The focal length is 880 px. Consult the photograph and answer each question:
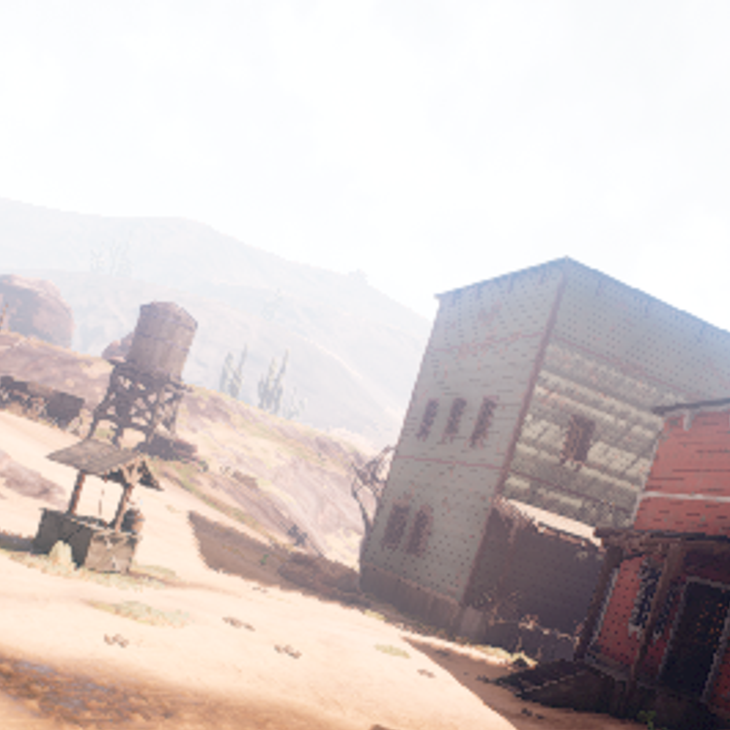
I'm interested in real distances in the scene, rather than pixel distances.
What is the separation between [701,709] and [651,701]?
103 cm

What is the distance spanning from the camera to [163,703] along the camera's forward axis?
328 inches

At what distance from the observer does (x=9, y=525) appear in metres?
18.8

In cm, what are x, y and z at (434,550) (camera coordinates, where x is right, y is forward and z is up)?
(216, 2688, -593)

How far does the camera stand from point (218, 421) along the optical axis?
5385 cm

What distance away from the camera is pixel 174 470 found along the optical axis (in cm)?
3741

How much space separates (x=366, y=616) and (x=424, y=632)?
160 cm

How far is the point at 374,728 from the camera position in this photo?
9.97 meters

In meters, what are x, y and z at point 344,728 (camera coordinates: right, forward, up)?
(-0.24, 9.54, -4.22)

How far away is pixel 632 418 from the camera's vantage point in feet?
87.1

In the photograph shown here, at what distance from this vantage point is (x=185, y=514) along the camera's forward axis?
2937 centimetres

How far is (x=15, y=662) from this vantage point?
8.19 m

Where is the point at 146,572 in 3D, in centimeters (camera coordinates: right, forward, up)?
(-464, 1798, -446)

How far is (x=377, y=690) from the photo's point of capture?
12368 millimetres

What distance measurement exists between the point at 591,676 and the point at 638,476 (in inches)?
458
